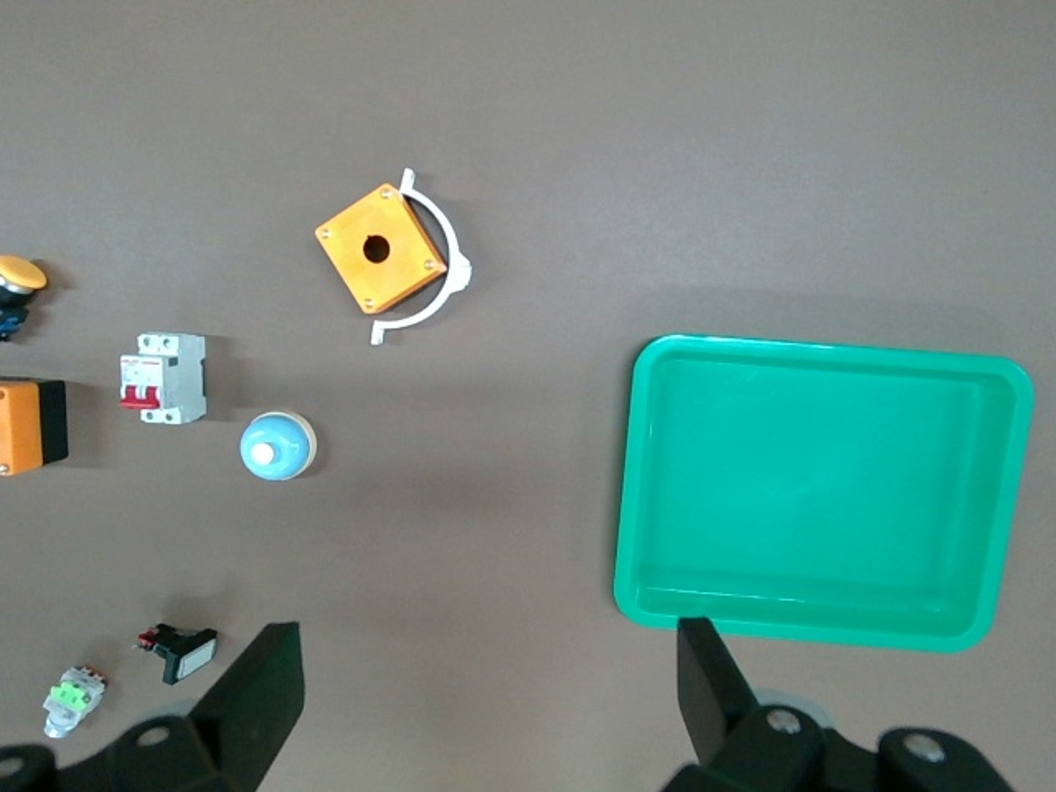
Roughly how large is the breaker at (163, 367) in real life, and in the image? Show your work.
Actual span: about 7.7 cm
Opposite edges: (163, 334), (163, 423)
Span in pixels = 423 - 334 = 89 px
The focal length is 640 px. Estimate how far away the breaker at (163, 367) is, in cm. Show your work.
Distance from the camera = focal length * actual span / span in pixels = 640 * 7.7 / 89 = 55.4 cm
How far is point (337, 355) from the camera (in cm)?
58.1
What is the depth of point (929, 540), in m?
0.571
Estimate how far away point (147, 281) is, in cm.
58.1
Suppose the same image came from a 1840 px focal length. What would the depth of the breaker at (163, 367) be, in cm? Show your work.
Distance from the camera = focal length * actual span / span in pixels = 1840 * 7.7 / 89 = 159.2 cm
